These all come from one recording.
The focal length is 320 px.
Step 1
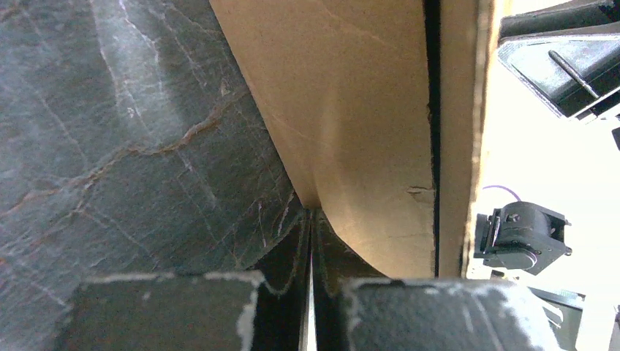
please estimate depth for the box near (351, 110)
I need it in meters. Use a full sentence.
The camera is separated from the box near (351, 110) by 0.106 m.
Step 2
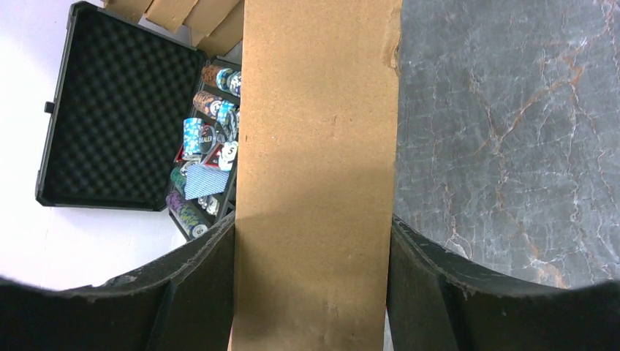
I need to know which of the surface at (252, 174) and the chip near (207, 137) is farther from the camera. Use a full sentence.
Comparing how far the surface at (252, 174) and the chip near (207, 137) are from the camera, the farther is the chip near (207, 137).
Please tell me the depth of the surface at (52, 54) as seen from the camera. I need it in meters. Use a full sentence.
In this image, the depth of the surface at (52, 54) is roughly 0.547 m.
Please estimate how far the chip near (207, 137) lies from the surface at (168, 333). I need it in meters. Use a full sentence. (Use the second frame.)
The chip near (207, 137) and the surface at (168, 333) are 0.517 m apart.
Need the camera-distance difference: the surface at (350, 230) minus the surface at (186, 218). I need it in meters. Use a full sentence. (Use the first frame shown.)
The difference in camera distance, the surface at (350, 230) minus the surface at (186, 218), is 0.057 m.
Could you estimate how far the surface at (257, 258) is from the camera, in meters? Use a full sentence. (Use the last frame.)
The camera sees the surface at (257, 258) at a depth of 0.122 m.
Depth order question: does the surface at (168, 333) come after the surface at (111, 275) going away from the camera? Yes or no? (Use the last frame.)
no
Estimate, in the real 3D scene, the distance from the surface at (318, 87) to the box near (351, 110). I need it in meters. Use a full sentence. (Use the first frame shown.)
The distance from the surface at (318, 87) to the box near (351, 110) is 0.013 m.
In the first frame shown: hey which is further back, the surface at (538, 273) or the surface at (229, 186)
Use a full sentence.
Looking at the surface at (538, 273) and the surface at (229, 186), the one further back is the surface at (538, 273).
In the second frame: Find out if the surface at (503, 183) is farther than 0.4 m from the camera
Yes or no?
no
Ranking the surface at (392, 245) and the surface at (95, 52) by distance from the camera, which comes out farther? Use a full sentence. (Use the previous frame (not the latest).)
Of the surface at (392, 245) and the surface at (95, 52), the one farther from the camera is the surface at (392, 245).
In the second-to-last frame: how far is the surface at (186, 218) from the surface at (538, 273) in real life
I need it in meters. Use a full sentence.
Between the surface at (538, 273) and the surface at (186, 218), the distance is 0.456 m.
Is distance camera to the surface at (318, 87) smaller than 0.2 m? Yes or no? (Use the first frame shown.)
yes
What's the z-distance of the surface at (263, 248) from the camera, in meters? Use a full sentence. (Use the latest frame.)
The camera sees the surface at (263, 248) at a depth of 0.121 m.
